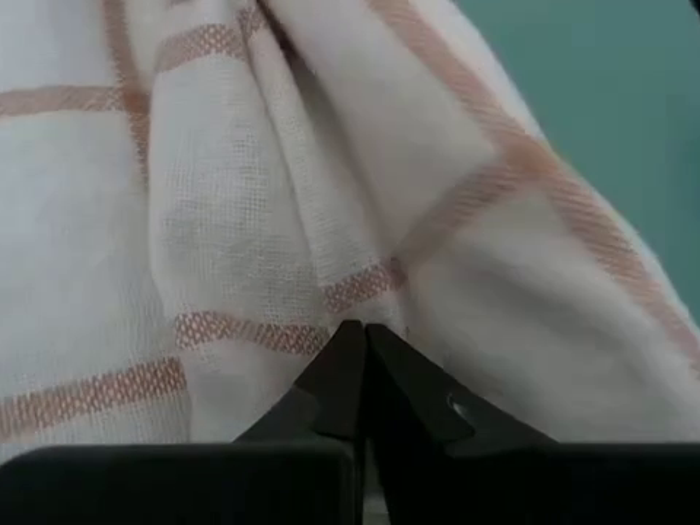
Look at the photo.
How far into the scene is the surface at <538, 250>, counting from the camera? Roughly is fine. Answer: about 11 cm
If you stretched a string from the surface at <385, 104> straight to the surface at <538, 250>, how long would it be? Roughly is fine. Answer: about 5 cm
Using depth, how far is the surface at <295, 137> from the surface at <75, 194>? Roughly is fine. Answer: about 7 cm
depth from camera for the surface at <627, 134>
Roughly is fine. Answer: about 16 cm
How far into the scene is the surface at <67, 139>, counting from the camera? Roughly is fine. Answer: about 14 cm
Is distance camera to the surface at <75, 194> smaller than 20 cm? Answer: yes
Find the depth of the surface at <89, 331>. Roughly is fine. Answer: about 12 cm
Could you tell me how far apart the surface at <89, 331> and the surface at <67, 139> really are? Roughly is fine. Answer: about 6 cm
